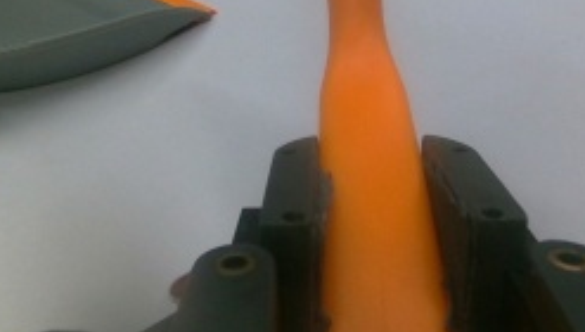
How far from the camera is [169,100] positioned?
0.232m

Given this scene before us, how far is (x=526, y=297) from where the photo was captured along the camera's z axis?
6.7cm

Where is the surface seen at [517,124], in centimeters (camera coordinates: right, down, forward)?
(9.4, -1.7, 20.8)

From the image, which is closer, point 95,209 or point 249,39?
point 95,209

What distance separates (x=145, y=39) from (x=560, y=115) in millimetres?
193

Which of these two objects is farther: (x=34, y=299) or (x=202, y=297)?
(x=34, y=299)

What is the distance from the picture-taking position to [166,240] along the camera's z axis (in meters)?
0.180

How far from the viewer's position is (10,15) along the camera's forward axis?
0.287 metres

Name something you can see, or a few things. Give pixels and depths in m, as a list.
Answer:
- hand brush (368,136): 0.090 m

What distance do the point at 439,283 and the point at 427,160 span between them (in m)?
0.024

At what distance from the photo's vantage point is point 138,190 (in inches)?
7.73

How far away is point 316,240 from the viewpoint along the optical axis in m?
0.077

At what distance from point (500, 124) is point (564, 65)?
0.188 feet

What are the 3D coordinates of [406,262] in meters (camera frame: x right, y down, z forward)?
(0.018, 0.015, 0.081)

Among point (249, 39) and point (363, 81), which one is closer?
point (363, 81)

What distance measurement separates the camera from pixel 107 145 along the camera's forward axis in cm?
21.4

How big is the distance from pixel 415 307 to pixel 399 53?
18.9cm

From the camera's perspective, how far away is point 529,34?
0.827ft
